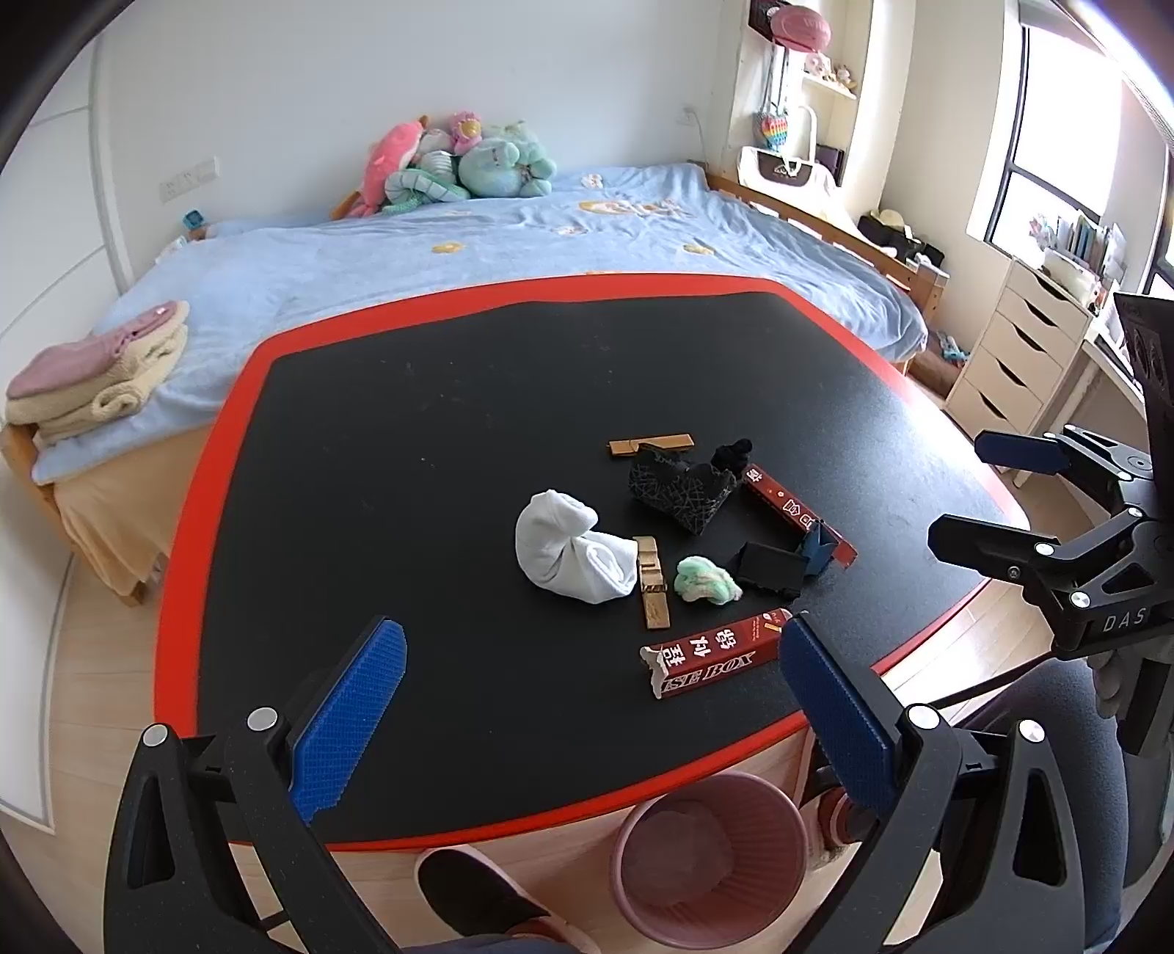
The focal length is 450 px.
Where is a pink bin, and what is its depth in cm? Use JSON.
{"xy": [711, 859], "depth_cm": 45.0}
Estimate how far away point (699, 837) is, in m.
0.478
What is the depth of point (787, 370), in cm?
40.8
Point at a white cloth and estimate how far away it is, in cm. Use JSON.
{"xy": [564, 558], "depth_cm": 22.0}
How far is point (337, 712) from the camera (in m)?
0.074
